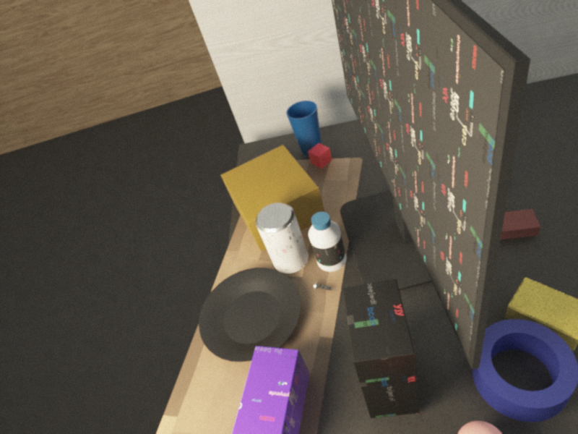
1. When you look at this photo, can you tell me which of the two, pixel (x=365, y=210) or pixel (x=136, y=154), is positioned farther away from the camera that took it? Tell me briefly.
pixel (x=136, y=154)
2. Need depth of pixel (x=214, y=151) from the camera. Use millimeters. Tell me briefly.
The depth is 2616 millimeters.
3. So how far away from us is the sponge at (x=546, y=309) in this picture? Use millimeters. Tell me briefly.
588 millimeters, roughly.
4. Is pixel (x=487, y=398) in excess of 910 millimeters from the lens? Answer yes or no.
no
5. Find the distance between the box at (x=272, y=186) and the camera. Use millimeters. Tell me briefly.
It's roughly 825 millimeters from the lens.
